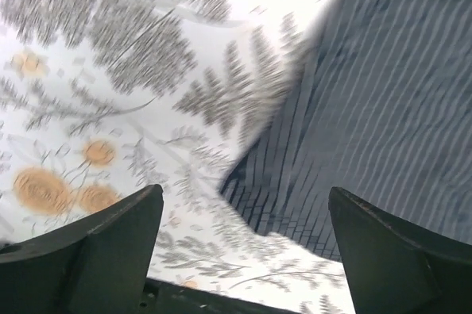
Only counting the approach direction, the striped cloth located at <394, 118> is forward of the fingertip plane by 7 cm.
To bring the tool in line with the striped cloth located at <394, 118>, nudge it right.
